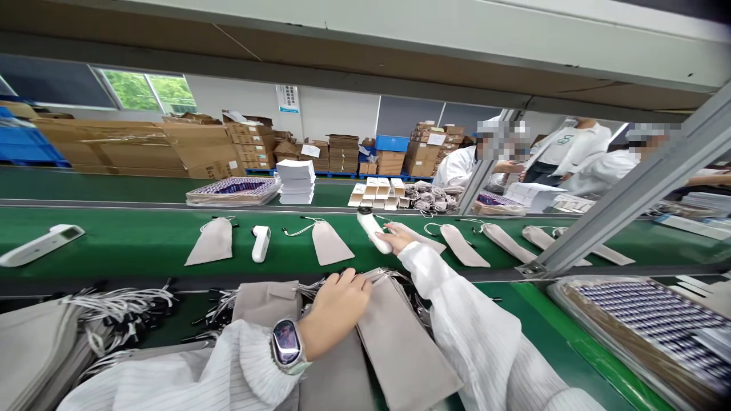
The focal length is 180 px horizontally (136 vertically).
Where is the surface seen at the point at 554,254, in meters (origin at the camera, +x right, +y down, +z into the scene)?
(0.400, 0.136, 0.385)

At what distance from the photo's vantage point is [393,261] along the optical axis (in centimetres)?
43.0

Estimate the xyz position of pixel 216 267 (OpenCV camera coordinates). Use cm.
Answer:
(-32.5, 16.8, 37.5)

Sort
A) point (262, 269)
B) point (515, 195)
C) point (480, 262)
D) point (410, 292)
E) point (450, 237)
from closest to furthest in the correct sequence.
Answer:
point (410, 292) < point (262, 269) < point (480, 262) < point (450, 237) < point (515, 195)

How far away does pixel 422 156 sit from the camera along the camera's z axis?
3.285 m

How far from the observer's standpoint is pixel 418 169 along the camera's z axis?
133.76 inches

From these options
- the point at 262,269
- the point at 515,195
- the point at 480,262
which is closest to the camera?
the point at 262,269

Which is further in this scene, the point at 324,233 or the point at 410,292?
the point at 324,233

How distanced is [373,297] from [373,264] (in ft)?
0.414

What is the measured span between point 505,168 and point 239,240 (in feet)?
3.626

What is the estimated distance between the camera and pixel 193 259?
1.235 feet

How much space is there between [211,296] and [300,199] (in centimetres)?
43.9

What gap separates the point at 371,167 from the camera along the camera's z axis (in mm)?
3335

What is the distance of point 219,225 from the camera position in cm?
47.4

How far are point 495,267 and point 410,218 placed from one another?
11.91 inches

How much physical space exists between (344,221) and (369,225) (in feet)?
0.697

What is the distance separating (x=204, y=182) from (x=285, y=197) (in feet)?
2.518

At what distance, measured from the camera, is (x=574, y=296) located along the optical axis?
1.059ft

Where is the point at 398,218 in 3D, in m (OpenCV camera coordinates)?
(0.101, 0.052, 0.641)

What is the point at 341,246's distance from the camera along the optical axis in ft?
1.441

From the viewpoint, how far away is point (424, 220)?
0.656 metres

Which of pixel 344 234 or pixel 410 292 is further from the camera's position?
pixel 344 234

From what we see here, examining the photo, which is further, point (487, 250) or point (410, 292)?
point (487, 250)
